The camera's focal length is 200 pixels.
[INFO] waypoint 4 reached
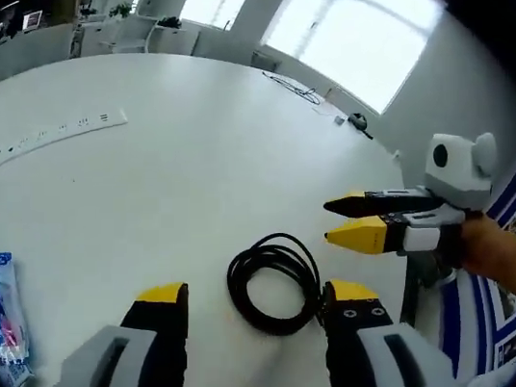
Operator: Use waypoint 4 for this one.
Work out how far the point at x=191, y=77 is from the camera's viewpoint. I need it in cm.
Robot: About 56.5 cm.
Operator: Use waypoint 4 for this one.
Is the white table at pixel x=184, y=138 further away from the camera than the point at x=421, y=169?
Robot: no
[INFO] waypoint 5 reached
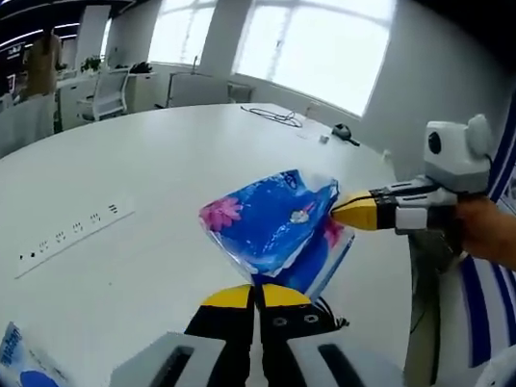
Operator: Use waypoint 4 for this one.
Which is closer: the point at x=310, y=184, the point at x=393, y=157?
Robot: The closer one is the point at x=310, y=184.
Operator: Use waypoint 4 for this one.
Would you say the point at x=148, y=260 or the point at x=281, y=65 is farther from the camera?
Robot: Farther: the point at x=281, y=65
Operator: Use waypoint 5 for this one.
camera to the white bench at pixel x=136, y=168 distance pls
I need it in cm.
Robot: 44.1 cm.
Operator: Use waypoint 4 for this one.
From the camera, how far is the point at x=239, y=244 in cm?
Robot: Somewhere near 22.9 cm.
